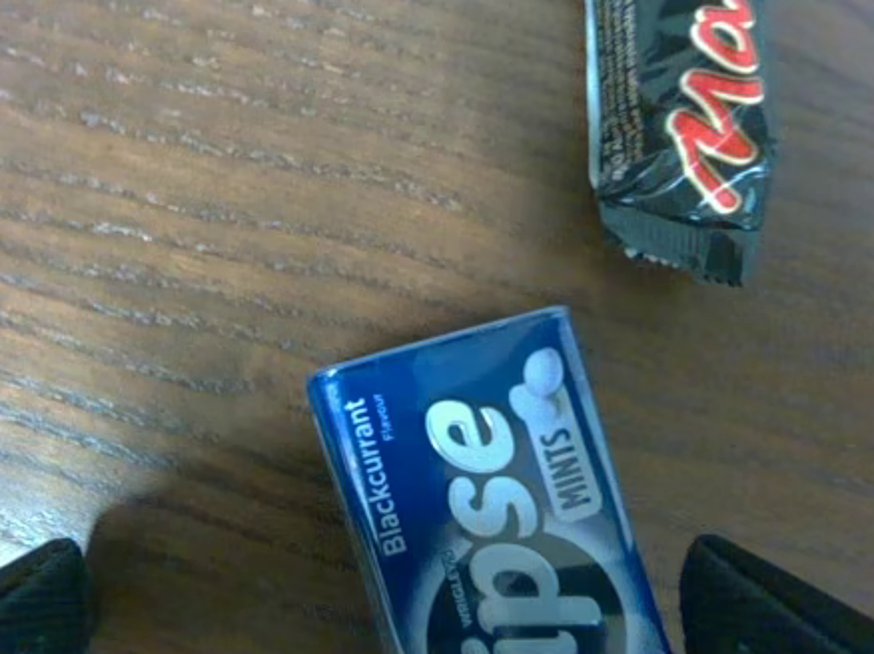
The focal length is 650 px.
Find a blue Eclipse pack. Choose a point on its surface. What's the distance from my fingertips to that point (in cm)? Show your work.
Where the fingertips would meet: pixel (373, 592), depth ≈ 9.5 cm
Blue Eclipse pack: pixel (453, 415), depth ≈ 8.6 cm
Ahead = object depth - fingertip depth = 8.6 - 9.5 = -0.9 cm
Right of the fingertips ≈ 1.1 cm
Down from the fingertips ≈ -2.7 cm
Straight-line distance = √(ahead² + right² + down²) = √((-0.9)² + 1.1² + (-2.7)²) = 3.1 cm
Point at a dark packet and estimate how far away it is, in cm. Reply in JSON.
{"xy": [675, 48], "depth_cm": 10.4}
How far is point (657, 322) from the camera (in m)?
0.12
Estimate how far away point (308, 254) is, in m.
0.11
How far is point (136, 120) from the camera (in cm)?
11.3
